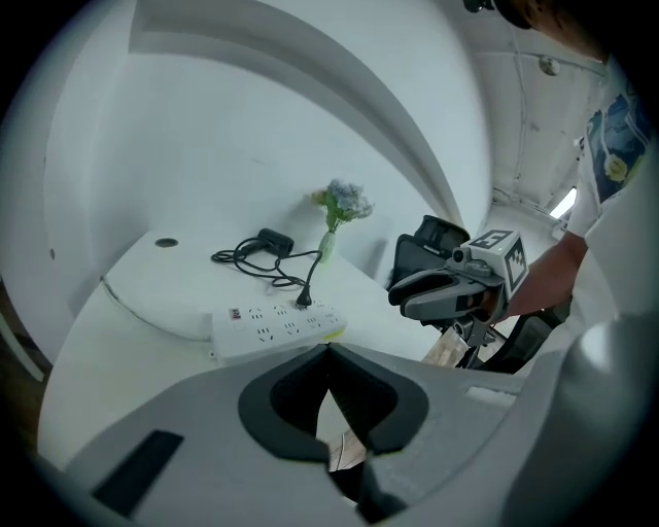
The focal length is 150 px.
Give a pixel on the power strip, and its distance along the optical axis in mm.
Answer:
(277,327), 218 mm

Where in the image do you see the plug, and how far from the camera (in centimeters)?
(304, 302), 27.0 centimeters

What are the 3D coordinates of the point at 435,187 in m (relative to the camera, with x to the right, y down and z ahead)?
(0.916, -0.659, 1.129)

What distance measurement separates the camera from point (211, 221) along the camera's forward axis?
0.450 m

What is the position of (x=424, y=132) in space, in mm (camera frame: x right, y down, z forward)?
(478, -662, 573)

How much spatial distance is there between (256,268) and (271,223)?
9.55 inches

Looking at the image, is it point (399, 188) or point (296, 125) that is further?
point (399, 188)

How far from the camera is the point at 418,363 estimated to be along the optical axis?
63 millimetres

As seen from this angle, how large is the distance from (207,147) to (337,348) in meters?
0.611

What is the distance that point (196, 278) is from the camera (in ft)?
0.897

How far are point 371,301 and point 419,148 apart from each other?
913 millimetres

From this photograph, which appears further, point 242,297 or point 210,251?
point 210,251

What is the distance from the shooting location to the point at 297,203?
1.957 feet

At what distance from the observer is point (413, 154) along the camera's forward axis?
0.812 meters

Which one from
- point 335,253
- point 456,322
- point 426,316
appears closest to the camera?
point 426,316

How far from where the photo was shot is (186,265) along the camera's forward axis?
29.5 cm

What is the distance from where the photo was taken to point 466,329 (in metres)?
0.166

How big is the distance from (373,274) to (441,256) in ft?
1.693

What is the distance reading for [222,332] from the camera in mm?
172
